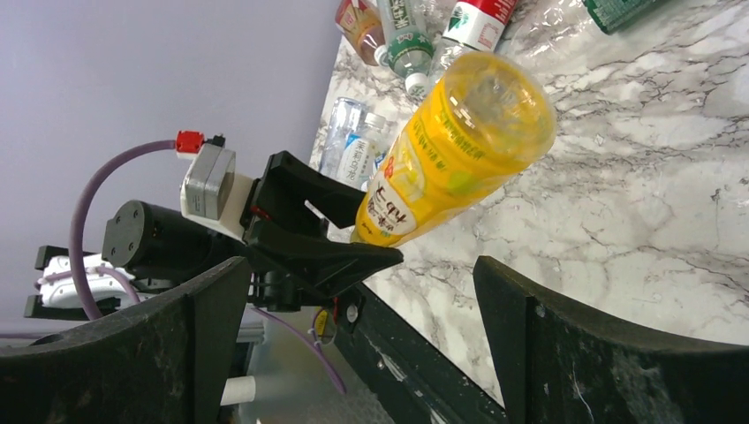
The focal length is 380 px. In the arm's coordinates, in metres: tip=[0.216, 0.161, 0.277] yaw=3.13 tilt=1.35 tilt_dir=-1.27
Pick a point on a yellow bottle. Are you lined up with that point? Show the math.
Yellow bottle: pixel (480, 132)
Going straight down, the gripper lands at: (644, 295)
Gap right in the picture ≈ 0.020 m (measured in the arm's xy plane; from this camera angle, the point appears left of the landing spot)
Gap up in the picture ≈ 0.066 m
Picture right, in the arm's axes = (cos(yaw), sin(yaw)) = (cos(3.13), sin(3.13)) = (-1.000, 0.012)
Picture up, in the arm's axes = (-sin(yaw), cos(yaw)) = (-0.012, -1.000)
Move = gap right × picture right + gap up × picture up = 0.020 × (-1.000, 0.012) + 0.066 × (-0.012, -1.000) = (-0.021, -0.066) m
Target = tip + move = (0.216, 0.161) + (-0.021, -0.066) = (0.195, 0.095) m
Length of the move = √((-0.021)² + (-0.066)²) = 0.069 m
Lined up (within 0.02 m)? 0.069 ≥ 0.02, so no
